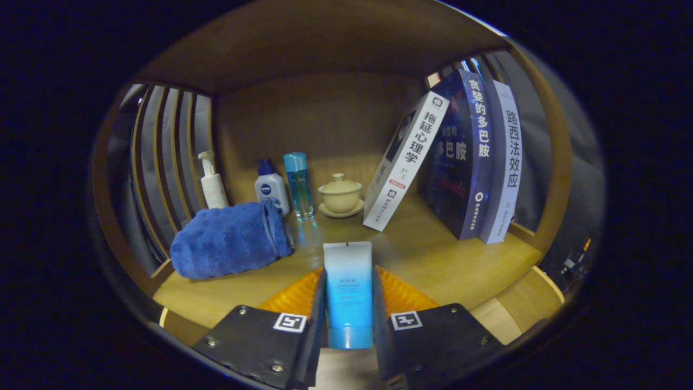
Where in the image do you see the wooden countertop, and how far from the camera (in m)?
(433, 254), 0.192 m

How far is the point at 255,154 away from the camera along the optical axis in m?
0.346

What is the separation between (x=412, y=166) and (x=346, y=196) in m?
0.125

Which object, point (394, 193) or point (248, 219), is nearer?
point (248, 219)

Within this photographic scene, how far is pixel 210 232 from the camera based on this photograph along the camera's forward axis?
16.9 cm

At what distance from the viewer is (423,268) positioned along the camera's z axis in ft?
0.565

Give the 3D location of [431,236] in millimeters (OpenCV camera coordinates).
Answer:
(117, 57, 232)

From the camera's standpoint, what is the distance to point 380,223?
25.8 centimetres

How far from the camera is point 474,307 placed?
4.02 inches

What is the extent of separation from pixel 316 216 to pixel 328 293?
0.237 meters

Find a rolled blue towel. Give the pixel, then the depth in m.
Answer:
[229, 238], 0.165 m

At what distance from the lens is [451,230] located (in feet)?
0.770

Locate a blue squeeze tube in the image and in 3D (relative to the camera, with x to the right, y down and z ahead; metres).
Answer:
(348, 292), at (-0.001, 0.074, 0.112)

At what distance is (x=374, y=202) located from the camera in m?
0.253

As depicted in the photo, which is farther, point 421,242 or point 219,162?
point 219,162

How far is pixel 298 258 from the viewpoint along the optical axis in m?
0.213

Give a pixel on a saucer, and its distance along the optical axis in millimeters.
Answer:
(341, 214), 308 millimeters

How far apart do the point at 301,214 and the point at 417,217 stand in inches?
8.36

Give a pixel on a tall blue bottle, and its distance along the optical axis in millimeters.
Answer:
(299, 184), 303 millimeters

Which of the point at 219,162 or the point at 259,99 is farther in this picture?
the point at 219,162

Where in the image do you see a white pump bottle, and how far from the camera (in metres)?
(212, 182), 0.267 metres

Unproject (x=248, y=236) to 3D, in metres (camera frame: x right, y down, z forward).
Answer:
(-0.116, 0.045, 0.176)

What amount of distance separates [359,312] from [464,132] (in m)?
0.243
